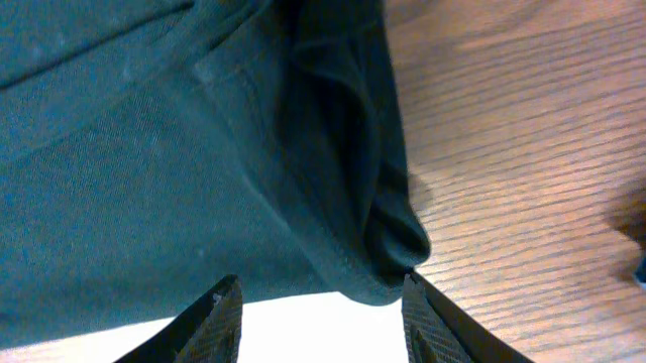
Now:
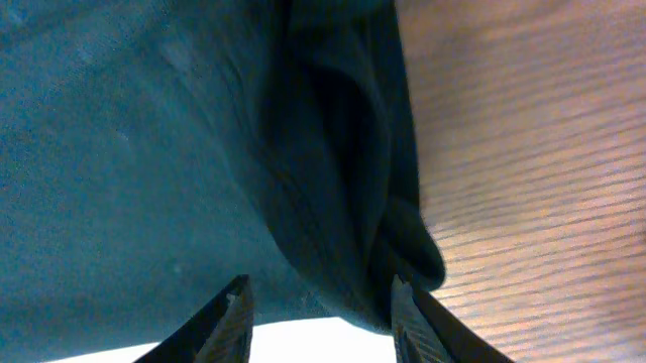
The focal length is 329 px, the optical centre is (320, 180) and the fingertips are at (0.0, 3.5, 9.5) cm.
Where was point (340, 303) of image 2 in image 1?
[342, 280]
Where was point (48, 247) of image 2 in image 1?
[92, 236]
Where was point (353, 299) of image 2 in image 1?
[355, 276]
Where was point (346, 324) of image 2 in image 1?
[345, 299]
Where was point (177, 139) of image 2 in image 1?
[199, 142]
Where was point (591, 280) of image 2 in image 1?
[560, 255]
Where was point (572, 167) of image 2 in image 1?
[540, 158]
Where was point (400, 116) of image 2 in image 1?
[389, 117]
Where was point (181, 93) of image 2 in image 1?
[204, 102]
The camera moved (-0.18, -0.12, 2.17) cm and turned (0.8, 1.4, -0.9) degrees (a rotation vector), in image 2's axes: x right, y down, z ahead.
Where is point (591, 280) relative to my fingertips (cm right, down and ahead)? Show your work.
In image 1: (560, 255)
Lens distortion: small
With the camera's turn undone = (560, 255) rotated by (-0.8, -1.4, 0.9) degrees = (547, 262)
Disparity in x = 547 - 591 = -44 px
Pixels from centre = 547 - 320 = 227 px
Depth = (focal length · move right - pixels from centre · move ahead) / disparity = (329 · (-0.18) - 227 · 2.17) / (-44) = (-59.22 - 492.59) / (-44) = -551.81 / (-44) = 12.5 cm
Right of the camera ≈ 10.5 cm
Down from the camera ≈ 3.9 cm
Offset = (right, down, depth) - fingertips = (10.5, 3.9, 12.5) - (0.0, 3.5, 9.5) = (10.5, 0.4, 3.0) cm
Between the fingers? no
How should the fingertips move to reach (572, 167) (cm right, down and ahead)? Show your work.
In image 1: (540, 158)
Lens distortion: small
With the camera's turn undone = (540, 158) rotated by (-0.8, -1.4, 0.9) degrees = (529, 166)
Disparity in x = 529 - 572 = -43 px
Pixels from centre = 529 - 320 = 209 px
Depth = (focal length · move right - pixels from centre · move ahead) / disparity = (329 · (-0.18) - 209 · 2.17) / (-43) = (-59.22 - 453.53) / (-43) = -512.75 / (-43) = 11.9 cm
Right of the camera ≈ 9.3 cm
Down from the camera ≈ -0.4 cm
Offset = (right, down, depth) - fingertips = (9.3, -0.4, 11.9) - (0.0, 3.5, 9.5) = (9.3, -3.9, 2.4) cm
Between the fingers? no
